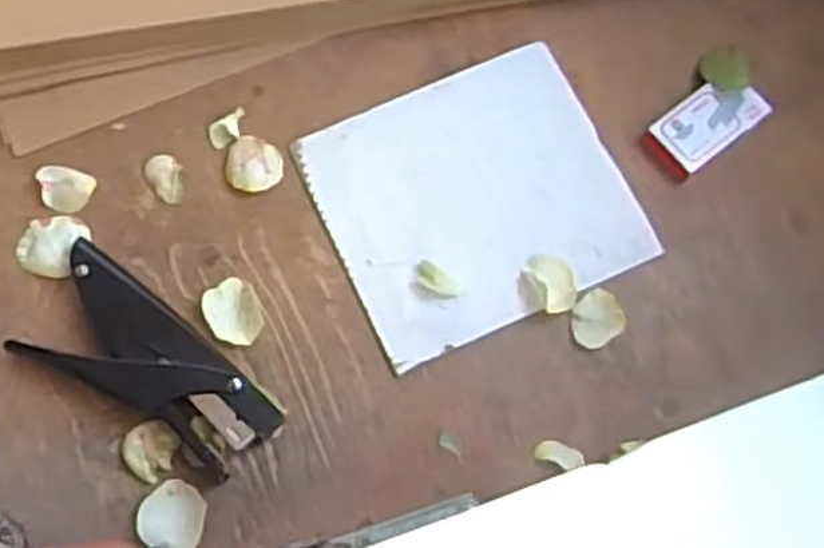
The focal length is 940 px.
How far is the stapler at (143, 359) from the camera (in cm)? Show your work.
Edge pixels: (70, 272), (285, 419)
True span ≈ 14.4 cm
Span in pixels = √((285 - 70)² + (419 - 272)²) = 260 px
Depth = focal length · true span / span in pixels = 940 · 14.4 / 260 = 52.1 cm
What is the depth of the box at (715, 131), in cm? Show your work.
Edge pixels: (657, 161), (753, 87)
True span ≈ 7.5 cm
Span in pixels = √((753 - 657)² + (161 - 87)²) = 121 px
Depth = focal length · true span / span in pixels = 940 · 7.5 / 121 = 58.3 cm
